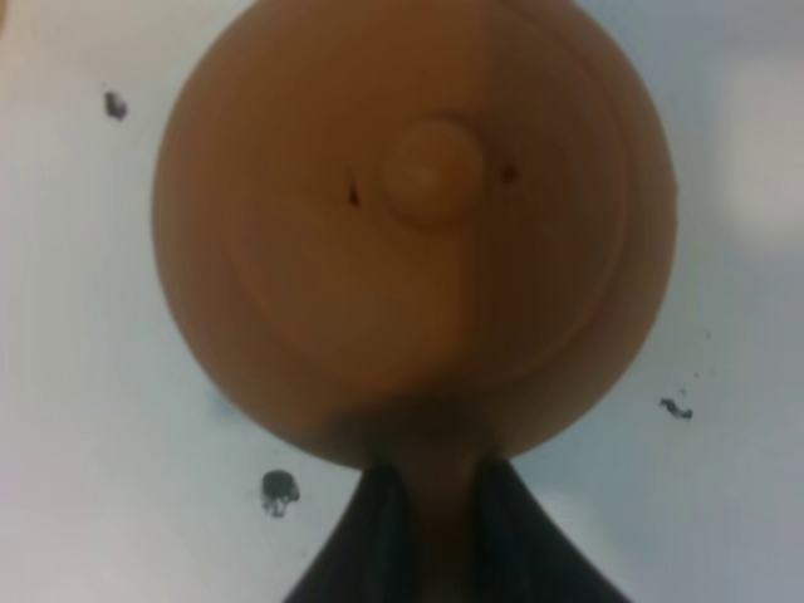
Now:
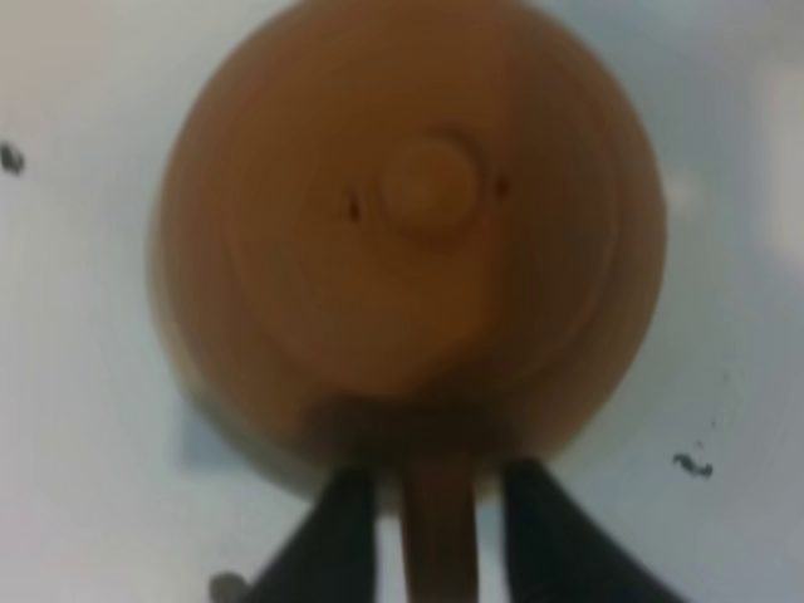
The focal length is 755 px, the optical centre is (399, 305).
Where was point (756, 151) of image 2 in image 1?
[749, 147]
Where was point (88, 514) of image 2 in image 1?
[163, 415]
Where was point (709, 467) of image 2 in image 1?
[690, 412]
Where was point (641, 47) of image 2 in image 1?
[658, 50]
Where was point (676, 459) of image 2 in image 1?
[662, 403]
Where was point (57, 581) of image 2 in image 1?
[132, 470]
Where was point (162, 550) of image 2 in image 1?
[225, 450]
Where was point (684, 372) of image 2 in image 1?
[674, 330]
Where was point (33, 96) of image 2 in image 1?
[132, 50]
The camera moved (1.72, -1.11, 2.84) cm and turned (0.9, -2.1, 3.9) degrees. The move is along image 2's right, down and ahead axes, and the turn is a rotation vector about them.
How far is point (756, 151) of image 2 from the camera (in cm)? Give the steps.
Same point in image 1: (749, 147)
Lens distortion: small
With the camera's turn undone = (749, 147) rotated by (-0.9, 2.1, -3.9) degrees = (770, 132)
Disparity in y = 132 − 151 = -19 px
Pixels from centre = 132 − 305 = -173 px
Depth = (focal length × move down − pixels from centre × move ahead) ÷ disparity = (755 × (-1.11) − (-173) × 2.84) ÷ (-19) = (-838.05 − (-491.32)) ÷ (-19) = -346.73 ÷ (-19) = 18.2 cm
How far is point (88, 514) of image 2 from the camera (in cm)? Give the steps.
Same point in image 1: (163, 415)
Lens distortion: small
With the camera's turn undone = (163, 415) rotated by (-0.9, 2.1, -3.9) degrees = (201, 441)
Disparity in x = 201 − 88 = 113 px
Pixels from centre = 201 − 399 = -198 px
Depth = (focal length × move right − pixels from centre × move ahead) ÷ disparity = (755 × 1.72 − (-198) × 2.84) ÷ 113 = (1298.6 − (-562.32)) ÷ 113 = 1860.92 ÷ 113 = 16.5 cm
